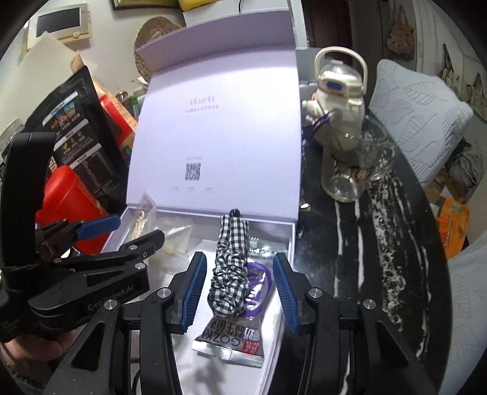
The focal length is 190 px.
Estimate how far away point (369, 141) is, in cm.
15.7
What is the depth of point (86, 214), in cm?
20.7
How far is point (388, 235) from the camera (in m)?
0.194
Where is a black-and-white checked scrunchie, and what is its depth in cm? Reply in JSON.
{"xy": [229, 291], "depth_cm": 13.5}
